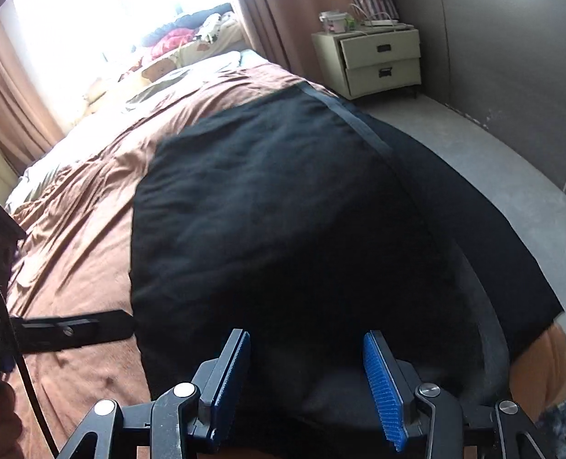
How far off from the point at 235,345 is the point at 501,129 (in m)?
1.319

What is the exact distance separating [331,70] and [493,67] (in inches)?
33.73

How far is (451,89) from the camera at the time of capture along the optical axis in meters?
1.078

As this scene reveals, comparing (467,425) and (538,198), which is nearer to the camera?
(467,425)

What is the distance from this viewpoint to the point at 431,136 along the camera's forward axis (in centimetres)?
112.0

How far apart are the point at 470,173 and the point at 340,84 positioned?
2.832ft

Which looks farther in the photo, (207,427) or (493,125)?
(493,125)

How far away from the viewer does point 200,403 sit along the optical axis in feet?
0.217

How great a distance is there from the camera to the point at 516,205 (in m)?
0.746

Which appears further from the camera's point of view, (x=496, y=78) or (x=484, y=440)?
(x=496, y=78)

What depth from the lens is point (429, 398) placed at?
5.9cm

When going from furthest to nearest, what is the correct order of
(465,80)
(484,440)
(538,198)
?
(465,80) > (538,198) > (484,440)

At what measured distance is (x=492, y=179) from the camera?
2.791 feet

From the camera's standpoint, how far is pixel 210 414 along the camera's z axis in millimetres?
63

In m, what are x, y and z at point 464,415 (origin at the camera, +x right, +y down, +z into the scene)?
(0.051, 0.051, 0.054)

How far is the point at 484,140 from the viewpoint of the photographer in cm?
98.7

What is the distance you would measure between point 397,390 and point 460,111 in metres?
1.479

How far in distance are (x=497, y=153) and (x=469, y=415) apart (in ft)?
4.159

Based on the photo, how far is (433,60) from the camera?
1094mm

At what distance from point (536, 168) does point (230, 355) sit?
1258 millimetres

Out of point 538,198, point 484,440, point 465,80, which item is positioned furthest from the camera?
point 465,80

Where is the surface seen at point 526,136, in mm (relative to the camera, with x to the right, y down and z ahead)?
(928, -409, 752)

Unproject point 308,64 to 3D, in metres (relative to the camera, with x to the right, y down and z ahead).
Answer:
(0.135, -1.058, 1.571)
